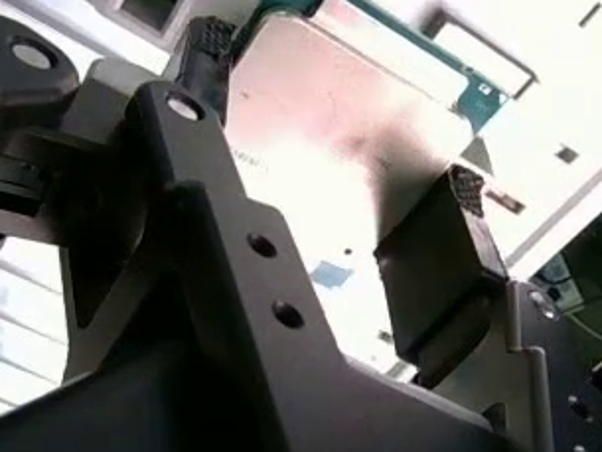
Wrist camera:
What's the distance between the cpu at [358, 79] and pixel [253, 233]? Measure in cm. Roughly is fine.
7 cm.
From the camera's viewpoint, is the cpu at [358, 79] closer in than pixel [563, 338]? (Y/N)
N.
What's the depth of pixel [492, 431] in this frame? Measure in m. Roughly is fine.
0.10 m.
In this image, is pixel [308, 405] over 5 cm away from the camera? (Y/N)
Y.
